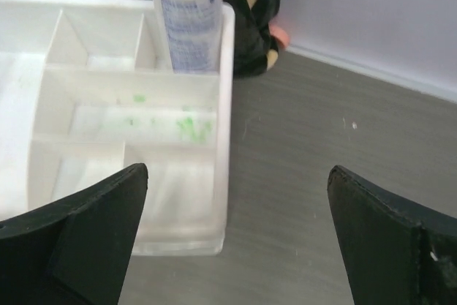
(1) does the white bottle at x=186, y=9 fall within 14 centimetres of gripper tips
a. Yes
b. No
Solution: a
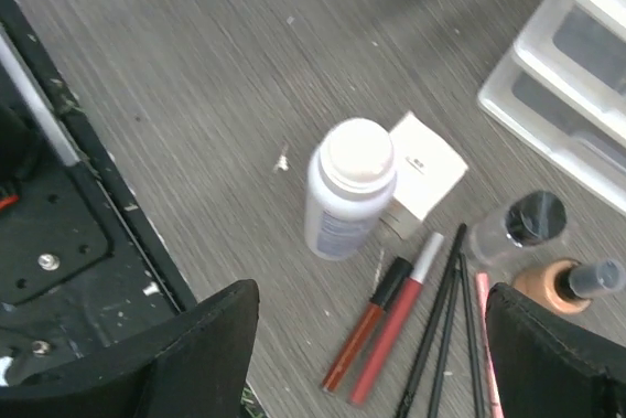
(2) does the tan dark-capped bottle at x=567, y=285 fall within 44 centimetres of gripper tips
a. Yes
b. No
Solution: a
